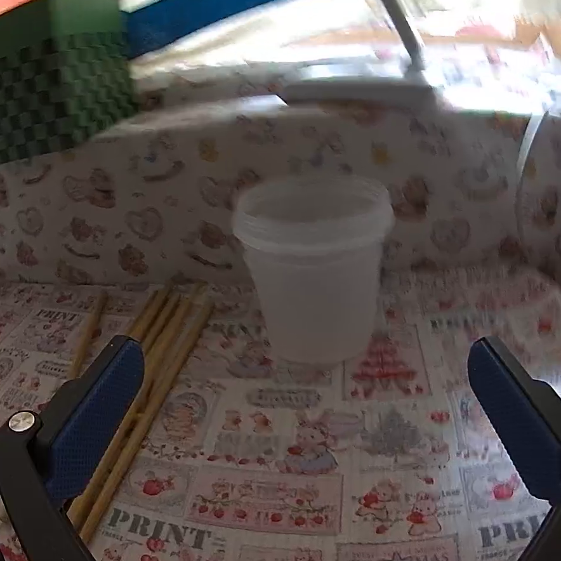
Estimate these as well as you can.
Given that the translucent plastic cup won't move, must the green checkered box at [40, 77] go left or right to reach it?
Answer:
Right.
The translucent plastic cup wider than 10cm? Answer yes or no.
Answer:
No.
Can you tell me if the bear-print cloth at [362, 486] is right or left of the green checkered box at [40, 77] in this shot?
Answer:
Right.
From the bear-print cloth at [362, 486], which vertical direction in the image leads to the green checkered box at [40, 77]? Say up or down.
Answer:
Up.
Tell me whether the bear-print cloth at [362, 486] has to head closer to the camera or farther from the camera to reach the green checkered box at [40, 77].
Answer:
Farther.
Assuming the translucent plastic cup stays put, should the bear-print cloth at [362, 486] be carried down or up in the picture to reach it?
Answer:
Up.
